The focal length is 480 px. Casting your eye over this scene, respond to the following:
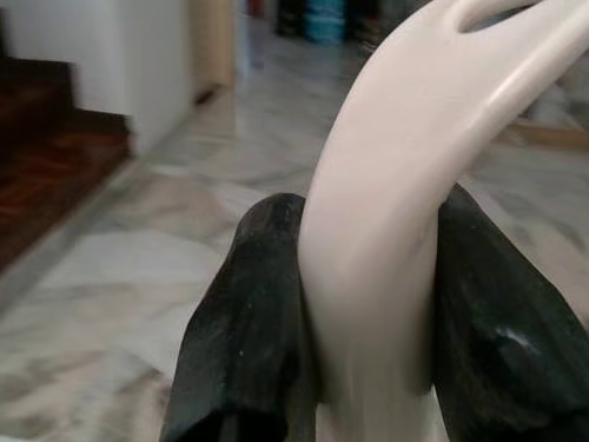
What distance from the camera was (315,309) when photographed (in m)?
0.067

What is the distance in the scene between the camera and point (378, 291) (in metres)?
0.062

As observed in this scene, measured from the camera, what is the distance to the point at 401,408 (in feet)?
0.246

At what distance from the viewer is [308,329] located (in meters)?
0.069

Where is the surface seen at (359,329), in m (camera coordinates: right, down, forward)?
(0.009, 0.015, 0.065)

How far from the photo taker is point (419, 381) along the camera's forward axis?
73mm

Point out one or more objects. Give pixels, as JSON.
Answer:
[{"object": "dustpan handle", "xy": [443, 137]}]

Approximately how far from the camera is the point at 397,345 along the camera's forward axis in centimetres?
6.7

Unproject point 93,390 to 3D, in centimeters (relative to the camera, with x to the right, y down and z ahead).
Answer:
(-40.3, 33.9, 97.4)

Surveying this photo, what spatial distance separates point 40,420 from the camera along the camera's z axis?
0.922m

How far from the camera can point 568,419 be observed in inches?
3.31
